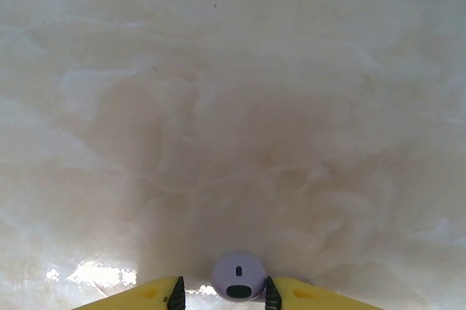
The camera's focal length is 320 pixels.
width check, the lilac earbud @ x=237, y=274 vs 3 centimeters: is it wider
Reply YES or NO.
NO

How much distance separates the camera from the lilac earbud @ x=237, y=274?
It's roughly 97 millimeters from the lens.

